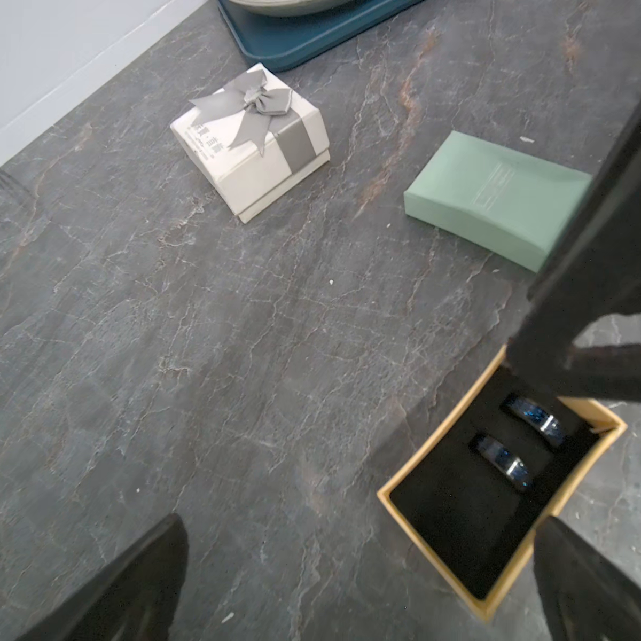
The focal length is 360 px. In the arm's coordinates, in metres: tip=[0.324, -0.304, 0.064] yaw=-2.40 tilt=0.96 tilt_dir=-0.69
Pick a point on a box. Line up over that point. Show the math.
Box: at (253, 177)
Going straight down, the gripper lands at: (391, 524)
Offset right in the image ≈ -0.074 m
Offset up in the image ≈ 0.175 m
Image right, in the arm's axes = (cos(yaw), sin(yaw)) = (cos(-2.40), sin(-2.40)) = (-0.737, -0.675)
Image up, in the arm's axes = (-sin(yaw), cos(yaw)) = (0.675, -0.737)
Move = offset right × image right + offset up × image up = -0.074 × (-0.737, -0.675) + 0.175 × (0.675, -0.737) = (0.173, -0.079) m
Target = tip + move = (0.324, -0.304) + (0.173, -0.079) = (0.497, -0.383) m
Length of the move = √(0.173² + (-0.079)²) = 0.190 m
Lined up already (within 0.02 m)? 0.190 ≥ 0.02, so no
